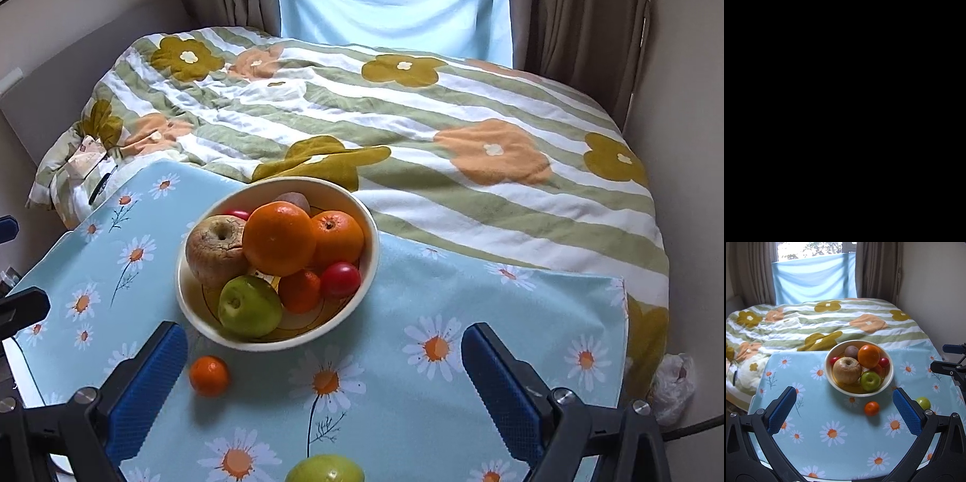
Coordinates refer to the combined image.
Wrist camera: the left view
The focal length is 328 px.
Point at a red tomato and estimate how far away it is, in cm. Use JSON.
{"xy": [340, 280], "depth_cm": 26.6}
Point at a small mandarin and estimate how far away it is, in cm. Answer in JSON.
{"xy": [208, 375], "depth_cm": 23.4}
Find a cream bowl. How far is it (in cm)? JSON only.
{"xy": [352, 303], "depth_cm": 25.3}
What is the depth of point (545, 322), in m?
0.244
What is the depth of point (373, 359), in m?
0.256
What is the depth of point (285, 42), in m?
1.166
